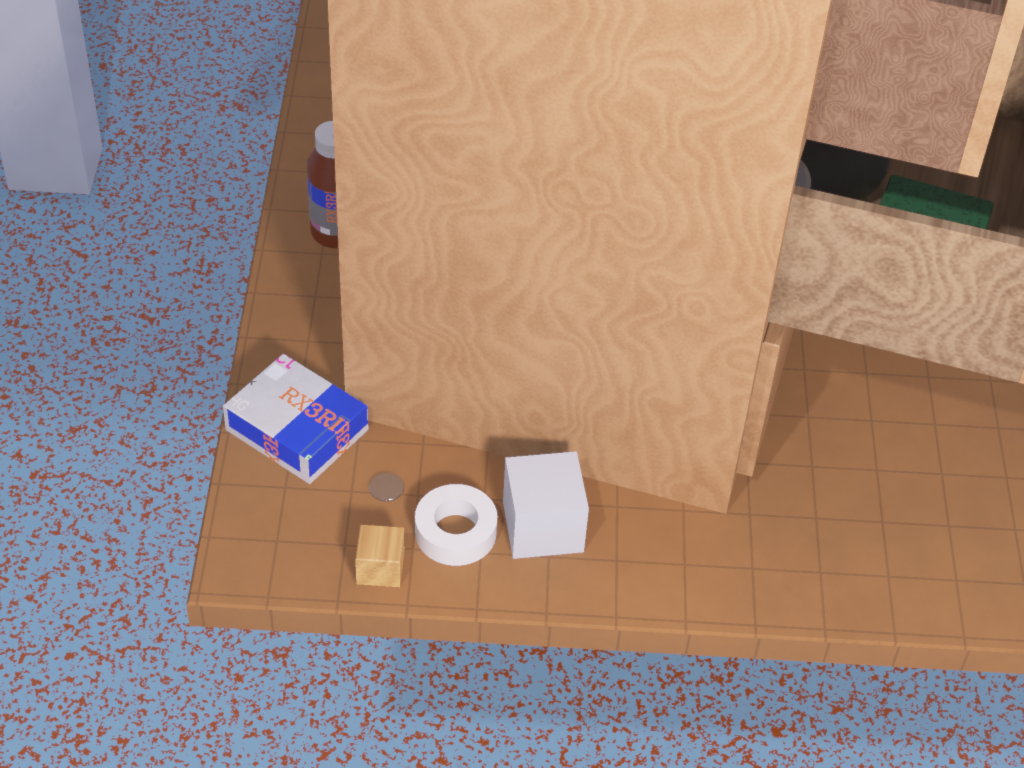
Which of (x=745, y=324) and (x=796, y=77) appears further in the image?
(x=745, y=324)

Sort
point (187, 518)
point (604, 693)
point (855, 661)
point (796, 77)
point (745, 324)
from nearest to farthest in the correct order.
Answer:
point (796, 77) → point (745, 324) → point (855, 661) → point (604, 693) → point (187, 518)

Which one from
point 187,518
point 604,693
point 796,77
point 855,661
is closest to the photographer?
point 796,77

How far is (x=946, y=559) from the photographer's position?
1.371 meters

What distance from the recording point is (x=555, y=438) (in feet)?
4.548

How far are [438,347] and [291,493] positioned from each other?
0.517 feet

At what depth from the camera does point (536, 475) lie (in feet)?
4.401

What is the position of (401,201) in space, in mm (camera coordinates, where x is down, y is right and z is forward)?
(-122, -74, 1254)

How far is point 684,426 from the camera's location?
1.334 metres

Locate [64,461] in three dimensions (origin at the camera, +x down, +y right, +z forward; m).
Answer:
(0.102, -0.587, 2.470)

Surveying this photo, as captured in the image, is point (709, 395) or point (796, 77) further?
point (709, 395)

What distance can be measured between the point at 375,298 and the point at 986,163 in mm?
459

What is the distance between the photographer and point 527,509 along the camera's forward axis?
1321mm

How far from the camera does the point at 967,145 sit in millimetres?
1115

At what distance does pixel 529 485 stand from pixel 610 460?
3.15 inches

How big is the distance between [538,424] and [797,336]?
25.7 cm

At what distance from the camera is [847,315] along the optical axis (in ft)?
4.090

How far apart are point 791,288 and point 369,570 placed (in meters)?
0.353

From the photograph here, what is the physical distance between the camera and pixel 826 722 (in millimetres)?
2252

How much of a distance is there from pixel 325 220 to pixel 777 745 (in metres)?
1.007

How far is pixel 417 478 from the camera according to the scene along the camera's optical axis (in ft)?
4.599

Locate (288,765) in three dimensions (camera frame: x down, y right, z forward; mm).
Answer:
(443, -260, 2187)
